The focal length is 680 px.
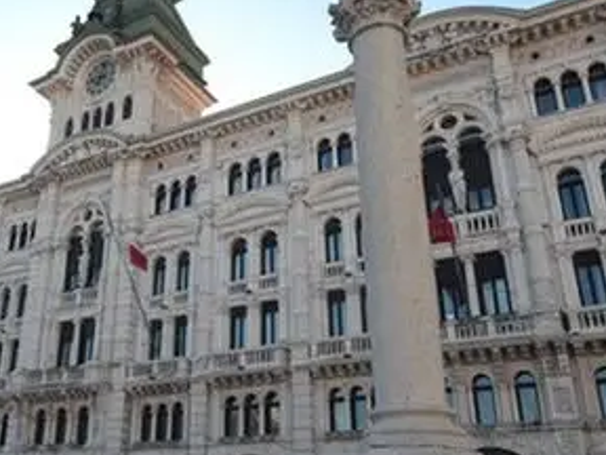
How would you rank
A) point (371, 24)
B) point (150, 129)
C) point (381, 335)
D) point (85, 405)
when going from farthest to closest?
point (150, 129) > point (85, 405) > point (371, 24) > point (381, 335)

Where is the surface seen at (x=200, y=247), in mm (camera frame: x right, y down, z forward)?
(-4580, 887, 30036)

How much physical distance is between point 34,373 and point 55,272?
5.36 metres

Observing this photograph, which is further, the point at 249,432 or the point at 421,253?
the point at 249,432

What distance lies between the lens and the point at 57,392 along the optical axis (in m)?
29.6

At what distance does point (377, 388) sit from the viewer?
892cm

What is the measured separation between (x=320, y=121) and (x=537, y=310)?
11990 mm

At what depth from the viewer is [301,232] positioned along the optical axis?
2831 cm

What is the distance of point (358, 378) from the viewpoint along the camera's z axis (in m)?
24.7

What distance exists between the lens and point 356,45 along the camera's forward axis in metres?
11.2

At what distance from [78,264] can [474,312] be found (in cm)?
1938

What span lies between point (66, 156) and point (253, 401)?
697 inches

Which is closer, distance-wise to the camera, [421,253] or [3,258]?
[421,253]

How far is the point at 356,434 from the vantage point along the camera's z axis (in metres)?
24.0

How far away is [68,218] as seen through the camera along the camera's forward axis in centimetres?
3450

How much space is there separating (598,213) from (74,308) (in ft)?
73.6

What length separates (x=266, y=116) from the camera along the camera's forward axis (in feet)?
102

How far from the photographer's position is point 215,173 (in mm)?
31594

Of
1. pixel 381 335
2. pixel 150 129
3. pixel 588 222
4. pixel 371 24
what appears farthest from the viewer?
pixel 150 129

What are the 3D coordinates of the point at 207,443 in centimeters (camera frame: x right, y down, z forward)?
(-377, 842, 2625)

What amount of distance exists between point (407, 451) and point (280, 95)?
24.4 meters

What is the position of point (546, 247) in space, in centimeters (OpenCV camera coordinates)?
(790, 69, 2449)

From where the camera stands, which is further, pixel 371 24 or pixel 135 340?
pixel 135 340
